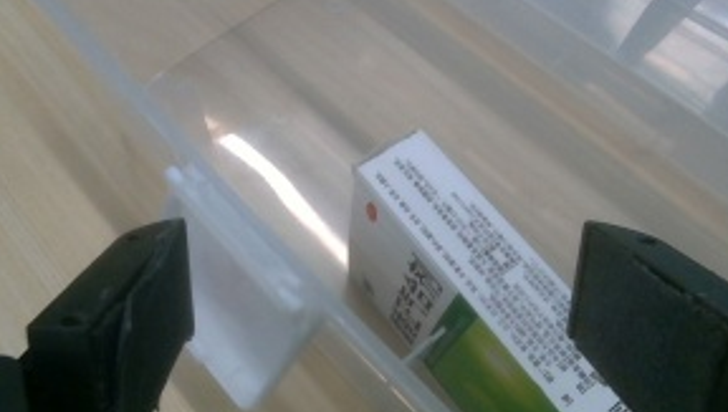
**What is the distance between the camera and the white-and-green box at (479, 350) (mm)?**
166

**Of the two, the surface at (137, 345) and the surface at (248, 241), which one is farther back?**
surface at (248, 241)

**How far from the camera would you say the surface at (109, 216) is (mm)?**
267

**Let me know the depth of the surface at (175, 152). Give it in mm.**
172

**Which is farther from the spot the photo was taken from, the surface at (671, 13) or the surface at (223, 248)?**
surface at (671, 13)

**What is the distance between the camera and the surface at (345, 109) (mm)?**
307

